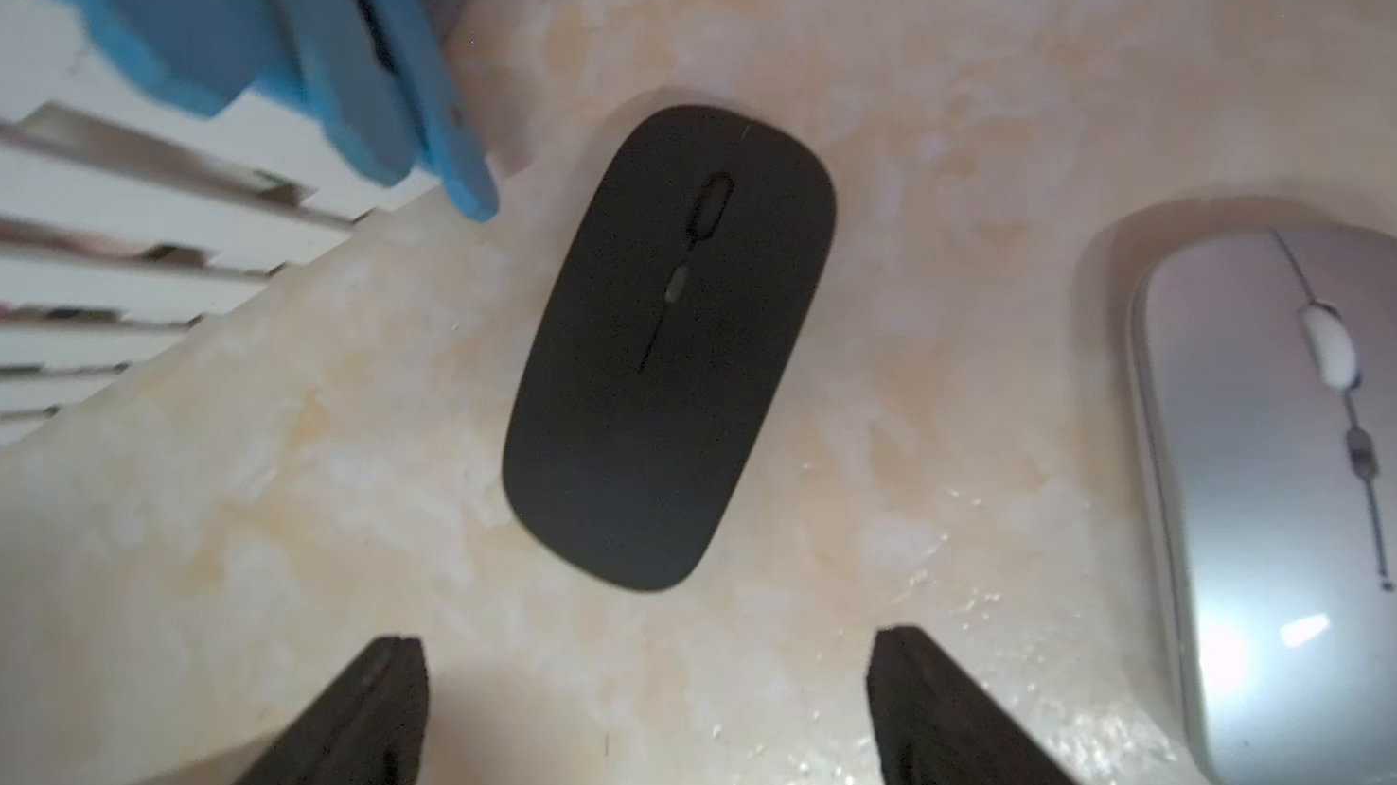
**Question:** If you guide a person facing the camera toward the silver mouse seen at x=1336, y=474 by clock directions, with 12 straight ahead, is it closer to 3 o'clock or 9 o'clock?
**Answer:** 9 o'clock

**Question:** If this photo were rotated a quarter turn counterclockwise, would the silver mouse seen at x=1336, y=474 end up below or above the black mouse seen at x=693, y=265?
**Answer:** above

